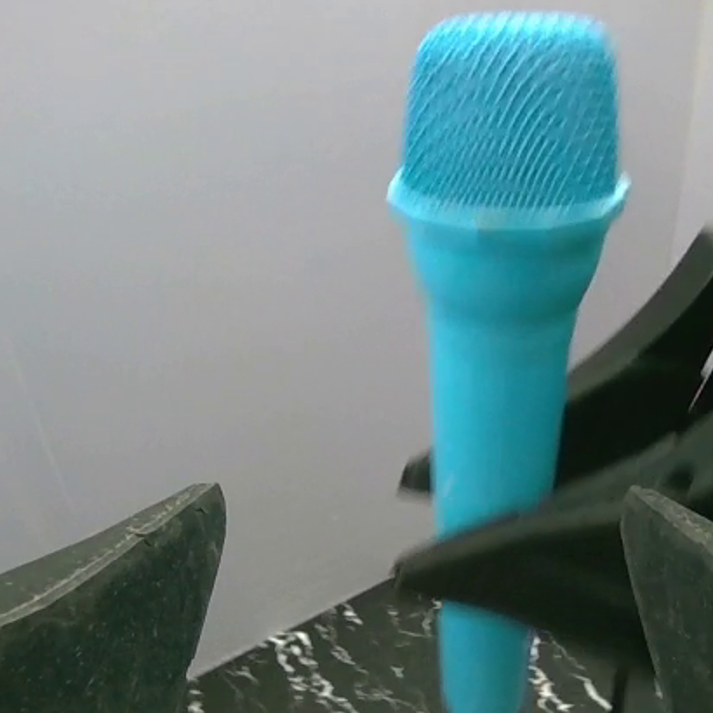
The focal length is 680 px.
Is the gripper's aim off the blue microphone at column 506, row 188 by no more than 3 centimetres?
No
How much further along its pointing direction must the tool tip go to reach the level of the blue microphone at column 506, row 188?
0.037 metres
